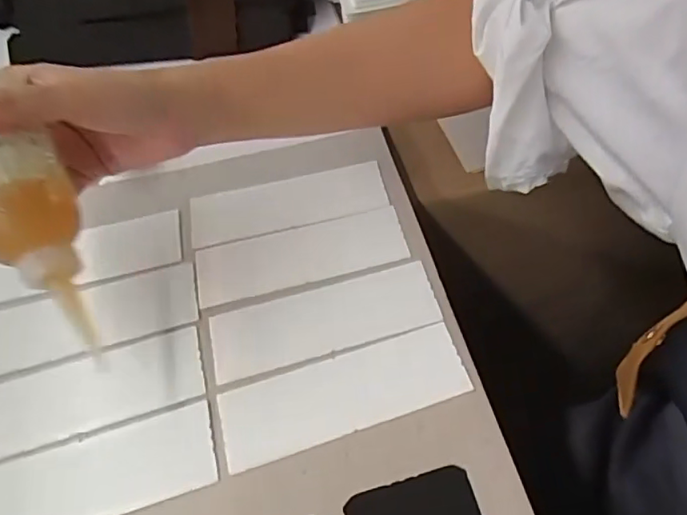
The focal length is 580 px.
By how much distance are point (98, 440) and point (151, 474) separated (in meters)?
0.042

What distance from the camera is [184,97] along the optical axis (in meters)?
0.390

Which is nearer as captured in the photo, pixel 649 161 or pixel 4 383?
pixel 649 161

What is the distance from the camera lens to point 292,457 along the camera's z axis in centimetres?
33.6

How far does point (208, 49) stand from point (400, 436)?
1.397 ft

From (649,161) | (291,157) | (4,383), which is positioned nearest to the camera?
(649,161)

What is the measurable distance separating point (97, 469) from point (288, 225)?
0.655 ft

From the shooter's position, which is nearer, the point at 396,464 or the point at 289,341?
the point at 396,464

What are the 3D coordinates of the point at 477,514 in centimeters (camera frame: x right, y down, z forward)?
(7.2, 13.8, 30.1)

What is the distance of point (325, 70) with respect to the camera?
40.7cm

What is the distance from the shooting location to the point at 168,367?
0.382 metres

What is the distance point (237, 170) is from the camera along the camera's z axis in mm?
494

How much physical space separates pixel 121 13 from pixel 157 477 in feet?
1.459

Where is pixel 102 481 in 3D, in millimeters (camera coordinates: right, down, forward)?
(-134, 127, 344)

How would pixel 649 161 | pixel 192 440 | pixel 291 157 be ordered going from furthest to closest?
pixel 291 157, pixel 192 440, pixel 649 161

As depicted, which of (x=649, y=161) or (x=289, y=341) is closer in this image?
(x=649, y=161)

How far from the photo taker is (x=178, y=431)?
1.165ft

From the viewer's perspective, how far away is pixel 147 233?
46.2 cm

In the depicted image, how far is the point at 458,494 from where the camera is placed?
0.308 meters

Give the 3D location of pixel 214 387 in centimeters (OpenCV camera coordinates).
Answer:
(-7.8, 8.0, 36.8)

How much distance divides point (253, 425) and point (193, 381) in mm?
51

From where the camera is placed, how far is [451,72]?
42.3 cm

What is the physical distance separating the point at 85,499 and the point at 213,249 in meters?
0.180
